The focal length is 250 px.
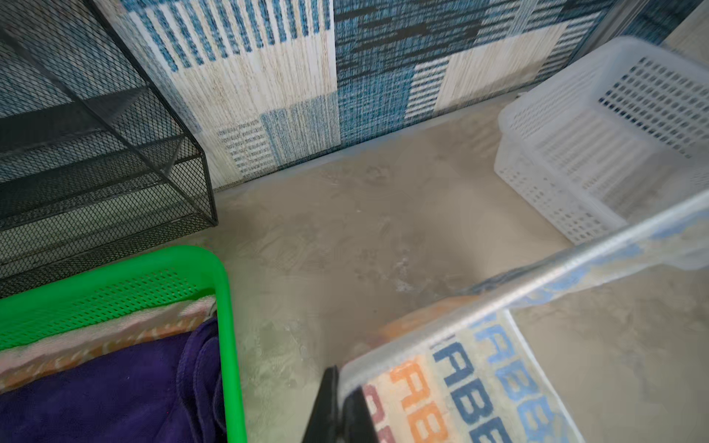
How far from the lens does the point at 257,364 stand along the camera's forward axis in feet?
1.06

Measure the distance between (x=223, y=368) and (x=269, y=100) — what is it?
326 millimetres

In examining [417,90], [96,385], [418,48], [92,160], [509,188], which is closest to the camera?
[96,385]

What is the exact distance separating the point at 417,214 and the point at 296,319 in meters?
0.24

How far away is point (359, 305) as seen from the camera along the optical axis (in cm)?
35.1

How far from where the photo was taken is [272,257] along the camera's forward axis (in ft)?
1.27

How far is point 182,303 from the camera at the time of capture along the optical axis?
1.092 feet

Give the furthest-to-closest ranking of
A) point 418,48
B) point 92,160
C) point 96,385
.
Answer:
1. point 418,48
2. point 92,160
3. point 96,385

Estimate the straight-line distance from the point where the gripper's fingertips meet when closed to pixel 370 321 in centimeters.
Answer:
26.6

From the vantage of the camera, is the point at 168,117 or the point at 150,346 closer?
the point at 150,346

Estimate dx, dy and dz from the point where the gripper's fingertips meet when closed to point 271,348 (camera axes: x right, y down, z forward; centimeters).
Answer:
(-9.1, 11.7, 23.7)

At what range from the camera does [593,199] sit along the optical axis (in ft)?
0.97

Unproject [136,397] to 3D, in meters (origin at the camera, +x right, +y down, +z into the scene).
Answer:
(-0.216, 0.183, 0.263)

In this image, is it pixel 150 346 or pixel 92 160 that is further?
pixel 92 160

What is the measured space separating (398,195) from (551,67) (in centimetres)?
47.2

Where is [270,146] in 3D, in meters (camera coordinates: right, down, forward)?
(-0.122, -0.111, 0.435)

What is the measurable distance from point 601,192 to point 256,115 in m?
0.57

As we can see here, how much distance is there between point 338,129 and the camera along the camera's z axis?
464 mm

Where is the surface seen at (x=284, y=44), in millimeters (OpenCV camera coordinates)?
(-71, -204, 318)

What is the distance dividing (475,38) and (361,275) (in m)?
0.42

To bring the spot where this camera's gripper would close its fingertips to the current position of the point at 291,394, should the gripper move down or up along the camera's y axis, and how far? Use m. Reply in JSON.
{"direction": "down", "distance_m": 0.159}

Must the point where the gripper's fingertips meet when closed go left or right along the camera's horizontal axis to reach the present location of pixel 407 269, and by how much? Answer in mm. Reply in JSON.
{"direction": "right", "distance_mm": 100}

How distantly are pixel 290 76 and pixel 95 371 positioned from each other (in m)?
0.41

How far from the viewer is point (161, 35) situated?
26.7cm

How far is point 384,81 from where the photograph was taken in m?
0.42

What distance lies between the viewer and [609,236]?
0.231 ft

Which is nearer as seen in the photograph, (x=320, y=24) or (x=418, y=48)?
(x=320, y=24)
